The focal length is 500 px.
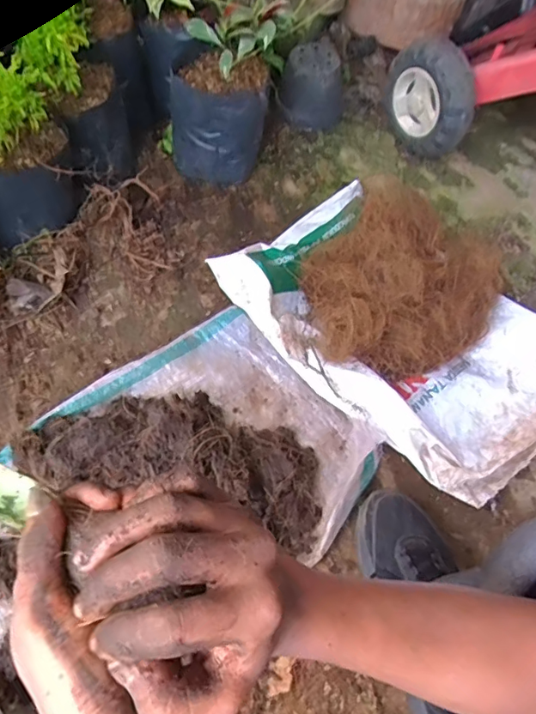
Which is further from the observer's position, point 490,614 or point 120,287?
point 120,287

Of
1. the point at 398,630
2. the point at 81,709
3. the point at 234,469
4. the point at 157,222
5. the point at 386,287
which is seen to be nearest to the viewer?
the point at 81,709

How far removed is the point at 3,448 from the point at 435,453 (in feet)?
1.706

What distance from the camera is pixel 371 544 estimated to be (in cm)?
55.4

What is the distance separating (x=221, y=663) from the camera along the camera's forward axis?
8.56 inches

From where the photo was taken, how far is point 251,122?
0.769 meters

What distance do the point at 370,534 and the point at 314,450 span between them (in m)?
0.124

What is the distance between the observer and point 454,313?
2.192 ft

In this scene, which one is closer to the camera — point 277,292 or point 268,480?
point 268,480

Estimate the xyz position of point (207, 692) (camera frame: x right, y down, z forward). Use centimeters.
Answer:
(-2.5, 13.9, 20.7)

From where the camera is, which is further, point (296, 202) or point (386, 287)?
point (296, 202)

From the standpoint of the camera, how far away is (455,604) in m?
0.312

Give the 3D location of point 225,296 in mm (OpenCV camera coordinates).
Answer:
(-62, -89, 729)

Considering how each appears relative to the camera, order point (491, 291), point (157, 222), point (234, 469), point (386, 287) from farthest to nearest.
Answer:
point (157, 222) → point (491, 291) → point (386, 287) → point (234, 469)

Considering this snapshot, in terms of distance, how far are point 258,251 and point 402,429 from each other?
0.327 metres

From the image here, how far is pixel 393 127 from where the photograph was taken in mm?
926

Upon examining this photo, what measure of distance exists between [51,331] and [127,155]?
13.41 inches

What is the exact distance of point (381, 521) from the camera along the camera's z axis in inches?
21.75

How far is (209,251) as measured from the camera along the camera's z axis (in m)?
0.777

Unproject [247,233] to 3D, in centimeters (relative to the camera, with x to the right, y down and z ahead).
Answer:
(-3.3, -19.9, 80.4)

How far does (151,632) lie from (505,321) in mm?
679

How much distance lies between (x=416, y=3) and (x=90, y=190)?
77.5 centimetres

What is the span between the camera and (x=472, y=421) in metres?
0.668
